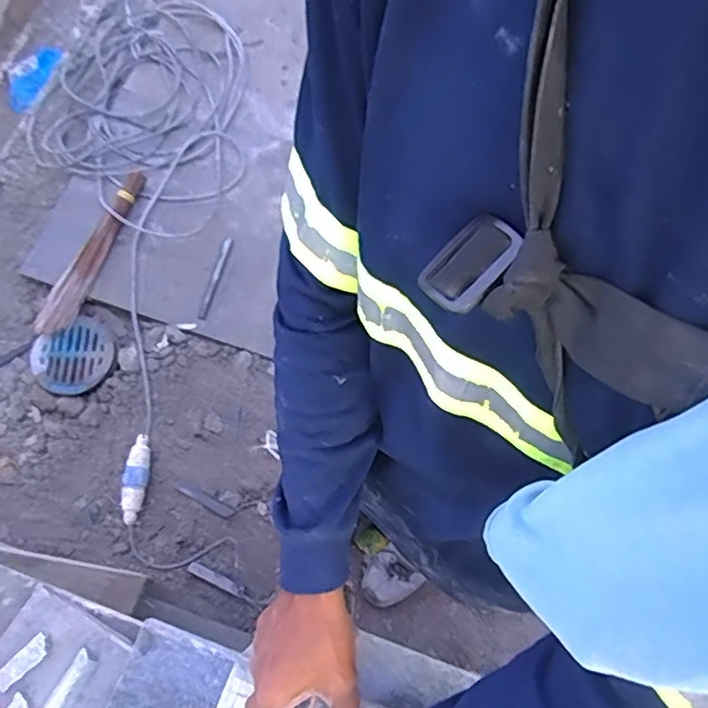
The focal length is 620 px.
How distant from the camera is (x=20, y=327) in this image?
1525mm

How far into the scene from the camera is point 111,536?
132.4 cm

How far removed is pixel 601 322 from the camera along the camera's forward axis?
0.22 m

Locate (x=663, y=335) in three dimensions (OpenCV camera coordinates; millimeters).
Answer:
(101, -5, 203)

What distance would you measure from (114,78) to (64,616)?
1579 millimetres

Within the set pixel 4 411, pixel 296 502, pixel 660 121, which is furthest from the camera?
pixel 4 411

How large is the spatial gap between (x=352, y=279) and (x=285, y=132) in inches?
55.70

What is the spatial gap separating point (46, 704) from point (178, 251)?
46.55 inches

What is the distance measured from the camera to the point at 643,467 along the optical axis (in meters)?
0.22

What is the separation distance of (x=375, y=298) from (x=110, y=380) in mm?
1269

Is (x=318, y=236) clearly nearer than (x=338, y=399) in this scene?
Yes

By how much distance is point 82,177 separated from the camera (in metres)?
1.62

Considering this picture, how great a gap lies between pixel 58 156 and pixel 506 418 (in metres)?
1.64

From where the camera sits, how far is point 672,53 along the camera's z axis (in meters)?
0.17

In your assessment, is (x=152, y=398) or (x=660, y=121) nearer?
(x=660, y=121)

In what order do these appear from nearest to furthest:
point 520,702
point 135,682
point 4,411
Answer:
point 520,702 → point 135,682 → point 4,411

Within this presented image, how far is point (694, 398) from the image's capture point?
0.662ft

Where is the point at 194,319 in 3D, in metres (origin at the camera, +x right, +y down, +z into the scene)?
(-0.379, -0.075, 1.496)

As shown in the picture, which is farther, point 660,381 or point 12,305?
point 12,305

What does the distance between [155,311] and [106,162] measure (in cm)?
41.8

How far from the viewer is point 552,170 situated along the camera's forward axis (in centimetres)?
21.4

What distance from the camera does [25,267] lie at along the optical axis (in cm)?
156.1

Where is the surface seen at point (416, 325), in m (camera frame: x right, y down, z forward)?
(0.033, -0.013, 0.328)
